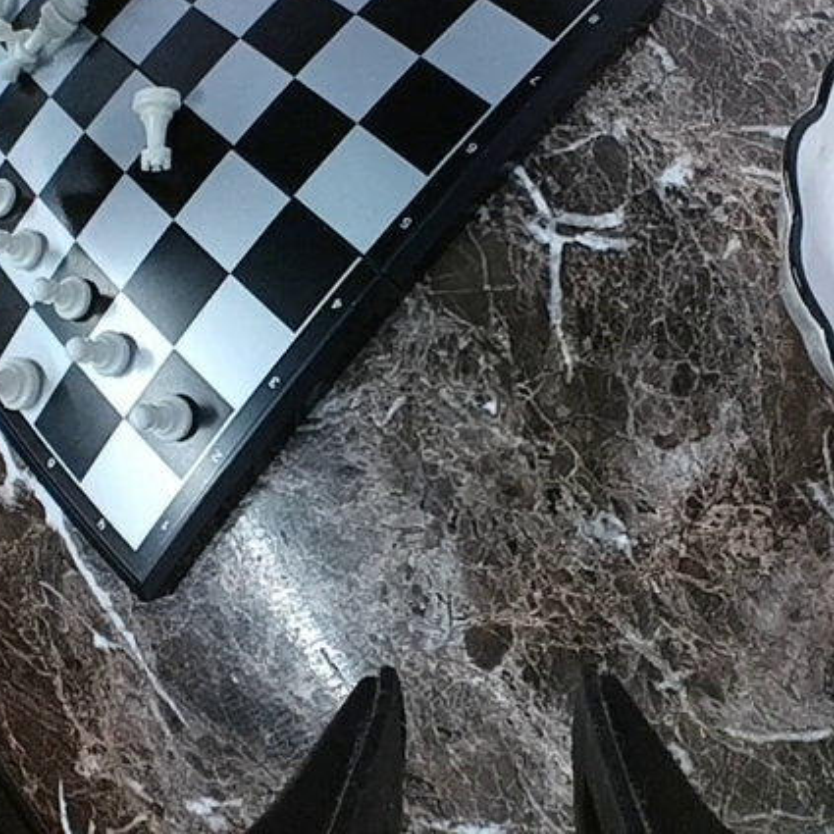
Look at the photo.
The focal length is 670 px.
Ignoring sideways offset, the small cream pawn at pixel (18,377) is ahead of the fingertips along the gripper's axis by 12.0 cm.
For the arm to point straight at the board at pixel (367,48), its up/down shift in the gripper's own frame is 9.4 cm up.
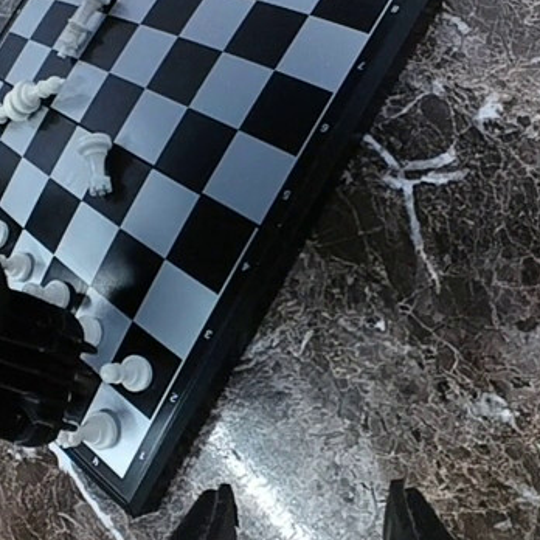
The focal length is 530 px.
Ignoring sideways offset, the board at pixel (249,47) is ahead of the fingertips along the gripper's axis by 19.0 cm.
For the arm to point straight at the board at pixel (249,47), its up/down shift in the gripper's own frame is 6.8 cm up.
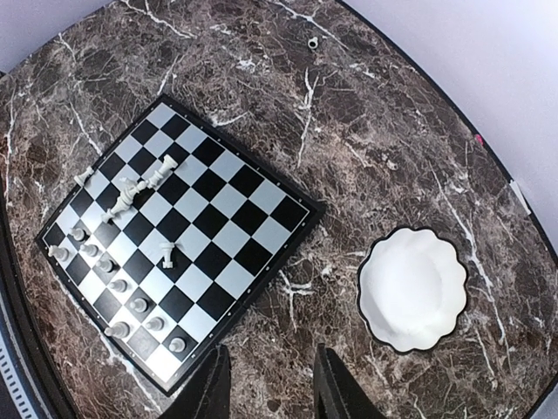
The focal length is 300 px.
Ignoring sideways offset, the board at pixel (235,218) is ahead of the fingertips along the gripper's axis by 23.7 cm.
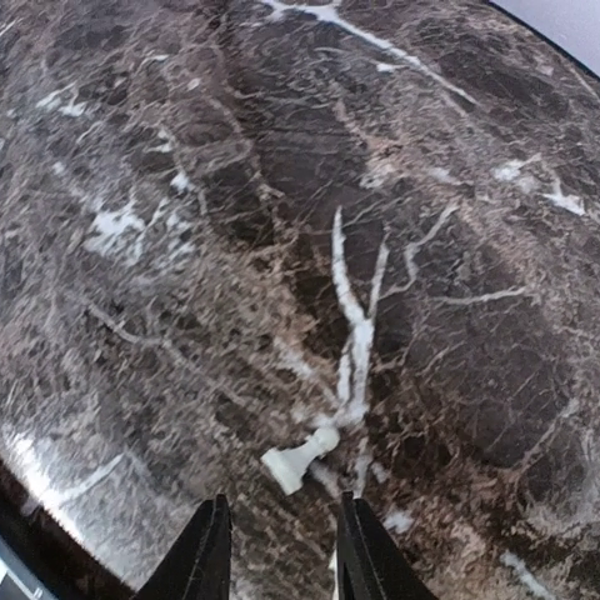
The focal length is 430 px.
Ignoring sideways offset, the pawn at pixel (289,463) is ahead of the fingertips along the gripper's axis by 3.7 cm.
